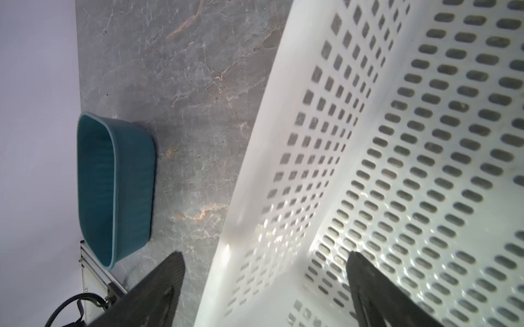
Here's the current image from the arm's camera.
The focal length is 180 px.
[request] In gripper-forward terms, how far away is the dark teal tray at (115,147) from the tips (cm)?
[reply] 18.0
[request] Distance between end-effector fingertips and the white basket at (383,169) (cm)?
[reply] 12.3
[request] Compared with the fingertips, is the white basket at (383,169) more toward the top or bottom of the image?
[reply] top
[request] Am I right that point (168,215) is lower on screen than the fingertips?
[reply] no
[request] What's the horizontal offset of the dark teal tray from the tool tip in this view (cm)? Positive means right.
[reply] -21.0
